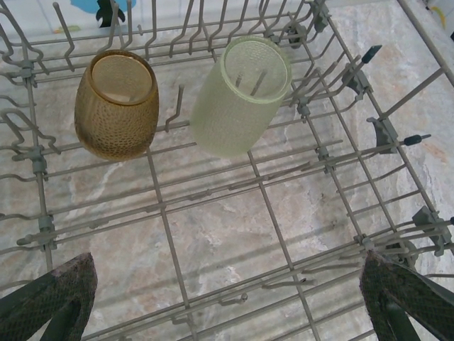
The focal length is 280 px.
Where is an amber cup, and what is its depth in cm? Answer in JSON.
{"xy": [117, 99], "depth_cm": 20.1}
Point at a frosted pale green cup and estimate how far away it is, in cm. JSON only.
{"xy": [246, 85], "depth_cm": 20.8}
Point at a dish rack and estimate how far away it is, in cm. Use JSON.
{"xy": [301, 26], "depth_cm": 40.6}
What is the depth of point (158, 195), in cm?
28.4
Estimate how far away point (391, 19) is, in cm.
50.5
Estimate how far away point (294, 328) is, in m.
0.291
